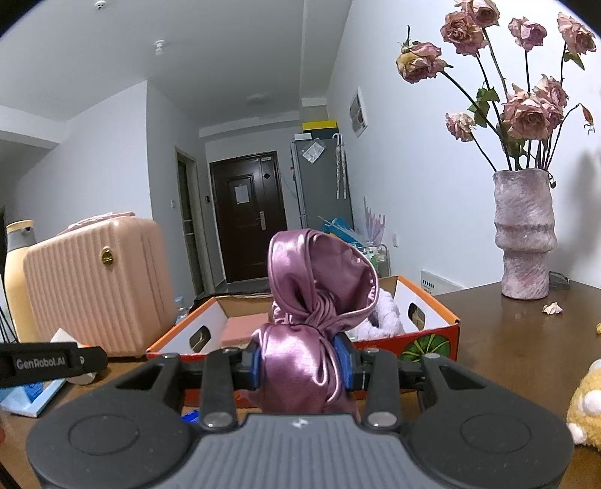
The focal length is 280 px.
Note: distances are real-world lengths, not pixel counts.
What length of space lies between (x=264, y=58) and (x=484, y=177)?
8.740 ft

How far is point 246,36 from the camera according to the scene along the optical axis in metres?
1.84

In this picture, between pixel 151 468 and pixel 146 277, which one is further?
pixel 146 277

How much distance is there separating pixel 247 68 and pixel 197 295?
2.89 m

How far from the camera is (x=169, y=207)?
2.86 m

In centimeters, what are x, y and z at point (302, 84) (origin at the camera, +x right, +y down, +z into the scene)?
(1.0, -229.5, 288.6)

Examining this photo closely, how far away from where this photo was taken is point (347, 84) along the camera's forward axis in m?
2.11

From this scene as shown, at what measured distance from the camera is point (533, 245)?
0.36m

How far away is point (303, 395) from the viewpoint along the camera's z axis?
0.10 meters

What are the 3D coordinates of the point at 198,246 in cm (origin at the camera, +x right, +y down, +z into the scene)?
(-148.2, -35.3, 385.5)

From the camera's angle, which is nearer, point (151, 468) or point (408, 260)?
point (151, 468)

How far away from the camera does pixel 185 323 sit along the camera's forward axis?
0.36 metres

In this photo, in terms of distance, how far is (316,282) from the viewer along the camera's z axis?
13.8 cm

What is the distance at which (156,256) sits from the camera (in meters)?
0.45

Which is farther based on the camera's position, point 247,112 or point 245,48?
point 247,112

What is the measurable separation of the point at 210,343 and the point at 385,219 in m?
1.74

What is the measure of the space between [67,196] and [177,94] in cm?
179.5

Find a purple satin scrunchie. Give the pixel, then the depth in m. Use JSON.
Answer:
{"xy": [312, 301], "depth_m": 0.132}
